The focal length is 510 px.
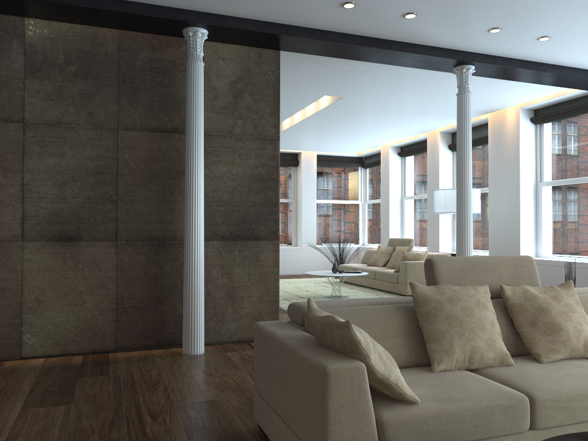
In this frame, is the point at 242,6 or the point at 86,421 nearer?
the point at 86,421

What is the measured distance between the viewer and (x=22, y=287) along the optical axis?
430cm

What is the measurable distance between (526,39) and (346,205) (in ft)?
27.4

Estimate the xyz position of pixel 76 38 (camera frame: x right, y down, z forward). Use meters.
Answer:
(-1.91, -1.60, 4.48)

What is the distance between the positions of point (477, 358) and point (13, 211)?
3785mm

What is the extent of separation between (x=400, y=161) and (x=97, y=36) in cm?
826

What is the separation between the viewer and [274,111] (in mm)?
5096

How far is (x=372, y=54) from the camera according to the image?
5188mm

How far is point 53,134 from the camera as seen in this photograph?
4.40 metres

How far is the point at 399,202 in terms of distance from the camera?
11.6 metres

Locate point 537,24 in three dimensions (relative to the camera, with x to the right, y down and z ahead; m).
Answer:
(2.24, -1.80, 4.68)

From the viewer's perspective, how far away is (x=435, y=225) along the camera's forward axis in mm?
9913

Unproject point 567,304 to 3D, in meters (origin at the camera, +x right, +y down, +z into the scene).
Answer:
(1.59, 0.49, 2.96)

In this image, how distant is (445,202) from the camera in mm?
7687

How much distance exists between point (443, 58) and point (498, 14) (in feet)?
2.87

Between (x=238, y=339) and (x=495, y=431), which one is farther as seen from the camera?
(x=238, y=339)

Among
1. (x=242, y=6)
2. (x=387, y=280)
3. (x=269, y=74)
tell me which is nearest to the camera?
(x=242, y=6)

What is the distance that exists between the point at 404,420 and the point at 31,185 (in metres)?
3.70

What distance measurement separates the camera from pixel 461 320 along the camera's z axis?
266cm

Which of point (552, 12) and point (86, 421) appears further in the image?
point (552, 12)

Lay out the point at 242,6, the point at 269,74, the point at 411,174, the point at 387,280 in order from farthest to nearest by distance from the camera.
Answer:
the point at 411,174
the point at 387,280
the point at 269,74
the point at 242,6

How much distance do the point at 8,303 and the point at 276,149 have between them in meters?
2.75

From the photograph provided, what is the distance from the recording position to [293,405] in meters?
2.22
